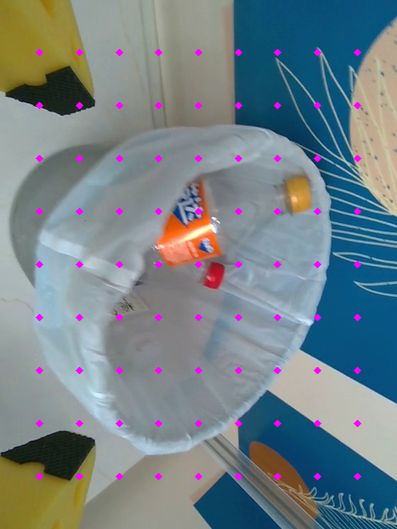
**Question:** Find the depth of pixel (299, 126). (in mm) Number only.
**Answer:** 338

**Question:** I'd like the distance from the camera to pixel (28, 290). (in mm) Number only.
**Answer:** 421

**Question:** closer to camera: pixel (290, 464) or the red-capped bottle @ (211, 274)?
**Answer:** red-capped bottle @ (211, 274)

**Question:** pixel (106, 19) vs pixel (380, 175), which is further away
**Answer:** pixel (106, 19)

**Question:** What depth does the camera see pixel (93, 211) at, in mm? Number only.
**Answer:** 190

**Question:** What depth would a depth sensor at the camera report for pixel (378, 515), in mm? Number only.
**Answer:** 461

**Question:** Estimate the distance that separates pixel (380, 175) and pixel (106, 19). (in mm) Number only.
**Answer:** 357

